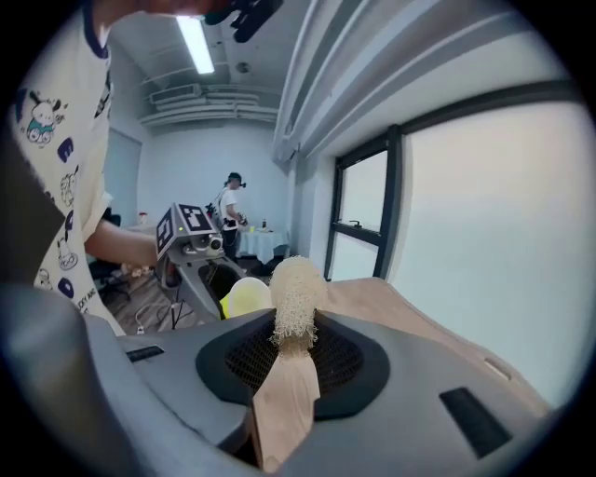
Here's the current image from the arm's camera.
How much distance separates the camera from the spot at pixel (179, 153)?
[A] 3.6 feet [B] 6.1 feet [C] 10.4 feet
B

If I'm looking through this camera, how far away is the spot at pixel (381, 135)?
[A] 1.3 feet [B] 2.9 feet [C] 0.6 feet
B

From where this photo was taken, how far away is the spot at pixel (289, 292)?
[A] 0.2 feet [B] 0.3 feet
B

